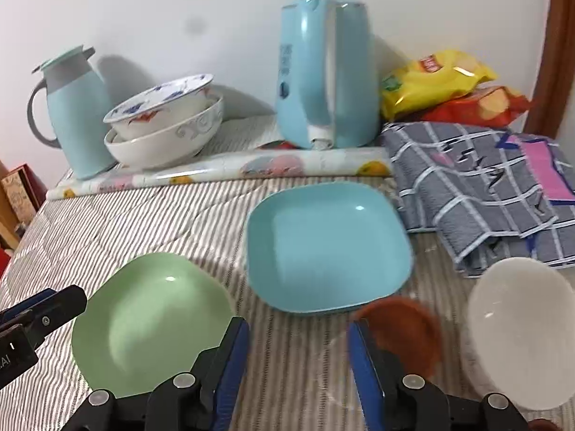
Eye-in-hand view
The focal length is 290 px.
Q: the blue plate how wide
Measure in millimetres.
A: 145 mm
Q: If you measured from the camera, would the blue kettle seen at [320, 81] or the white bowl seen at [175, 143] be closer?
A: the blue kettle
Q: Which is more close to camera, the blue plate or the smaller brown dish seen at [402, 325]?
A: the smaller brown dish
